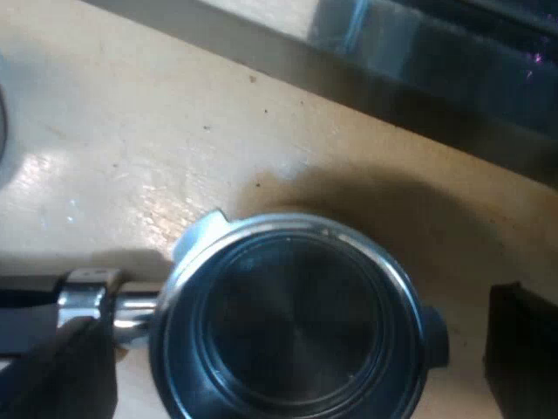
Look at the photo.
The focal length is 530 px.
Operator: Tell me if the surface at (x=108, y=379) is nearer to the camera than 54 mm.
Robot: Nope.
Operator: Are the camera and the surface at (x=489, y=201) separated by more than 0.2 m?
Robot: Nope.
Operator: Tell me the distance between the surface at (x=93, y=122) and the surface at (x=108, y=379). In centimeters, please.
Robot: Somewhere around 7.8 cm.
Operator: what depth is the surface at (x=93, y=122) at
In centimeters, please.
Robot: It's 14.9 cm away.
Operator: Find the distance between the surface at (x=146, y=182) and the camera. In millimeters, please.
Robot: Approximately 150 mm.
